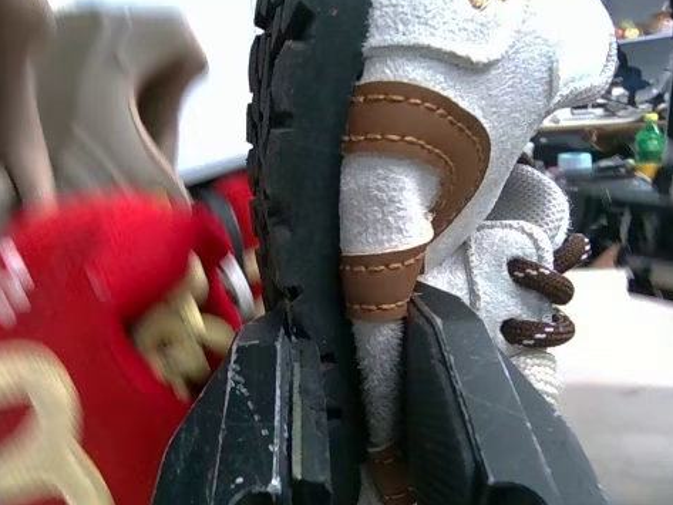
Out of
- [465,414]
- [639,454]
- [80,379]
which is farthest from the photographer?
[639,454]

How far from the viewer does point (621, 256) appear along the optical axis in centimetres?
27.2

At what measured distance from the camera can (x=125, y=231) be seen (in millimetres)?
122

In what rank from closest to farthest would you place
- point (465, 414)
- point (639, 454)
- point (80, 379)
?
point (465, 414), point (80, 379), point (639, 454)

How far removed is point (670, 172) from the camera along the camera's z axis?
0.249 meters

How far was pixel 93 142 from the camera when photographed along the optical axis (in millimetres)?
239

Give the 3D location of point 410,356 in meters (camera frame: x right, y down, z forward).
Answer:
(0.011, 0.015, 0.082)

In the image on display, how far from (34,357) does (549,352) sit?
0.349 ft

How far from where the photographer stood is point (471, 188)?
89 mm

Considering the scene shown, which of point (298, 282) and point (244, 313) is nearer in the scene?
point (298, 282)

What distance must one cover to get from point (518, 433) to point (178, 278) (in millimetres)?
86

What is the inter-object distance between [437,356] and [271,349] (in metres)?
0.022

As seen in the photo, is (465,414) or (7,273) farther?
(7,273)

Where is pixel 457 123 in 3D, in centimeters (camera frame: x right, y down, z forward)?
(1.7, -1.8, 8.0)

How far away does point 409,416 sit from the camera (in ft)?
0.263

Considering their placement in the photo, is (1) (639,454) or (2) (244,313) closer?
(2) (244,313)

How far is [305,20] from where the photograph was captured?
0.249 feet

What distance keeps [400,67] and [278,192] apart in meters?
0.024

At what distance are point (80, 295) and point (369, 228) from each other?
71 millimetres

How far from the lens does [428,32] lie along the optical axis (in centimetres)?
7.5

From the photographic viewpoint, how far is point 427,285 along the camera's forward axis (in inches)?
3.62

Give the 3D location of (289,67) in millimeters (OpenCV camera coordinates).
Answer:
(-6, -25, 76)

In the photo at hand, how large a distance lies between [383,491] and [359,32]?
68mm
